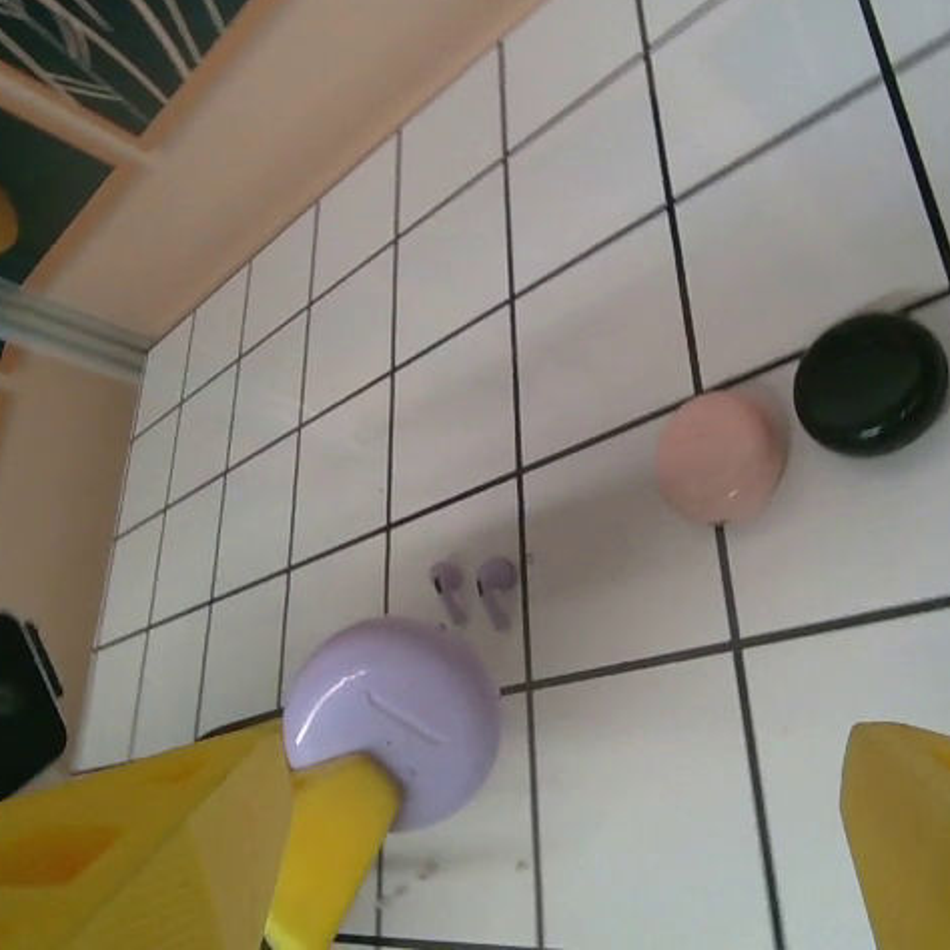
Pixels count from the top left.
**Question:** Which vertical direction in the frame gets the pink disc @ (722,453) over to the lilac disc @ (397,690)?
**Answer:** down

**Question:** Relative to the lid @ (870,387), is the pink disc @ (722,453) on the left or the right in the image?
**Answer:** left

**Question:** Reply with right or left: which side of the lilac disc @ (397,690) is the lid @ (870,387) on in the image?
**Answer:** right

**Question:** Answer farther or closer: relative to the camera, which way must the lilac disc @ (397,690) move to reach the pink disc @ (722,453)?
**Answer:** farther

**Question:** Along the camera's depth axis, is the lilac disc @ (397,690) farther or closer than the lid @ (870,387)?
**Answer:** closer

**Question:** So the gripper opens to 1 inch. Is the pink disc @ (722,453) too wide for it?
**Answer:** yes

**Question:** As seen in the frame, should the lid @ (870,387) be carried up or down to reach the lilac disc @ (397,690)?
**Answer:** down

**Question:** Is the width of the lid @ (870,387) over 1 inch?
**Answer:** yes

